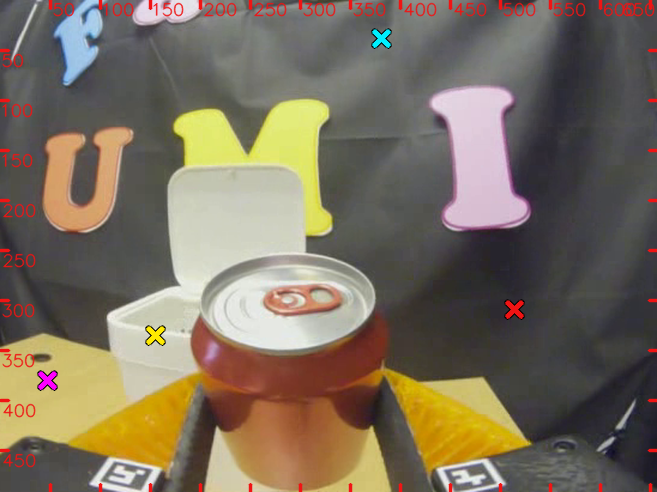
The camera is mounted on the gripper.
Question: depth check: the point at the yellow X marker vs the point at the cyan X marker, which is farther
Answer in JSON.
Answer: {"answer": "point at the cyan X marker"}

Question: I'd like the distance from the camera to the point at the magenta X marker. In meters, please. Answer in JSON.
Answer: {"answer_m": 0.623}

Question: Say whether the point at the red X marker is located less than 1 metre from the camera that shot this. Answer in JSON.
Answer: {"answer": true}

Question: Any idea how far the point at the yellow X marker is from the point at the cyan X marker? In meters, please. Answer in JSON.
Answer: {"answer_m": 0.744}

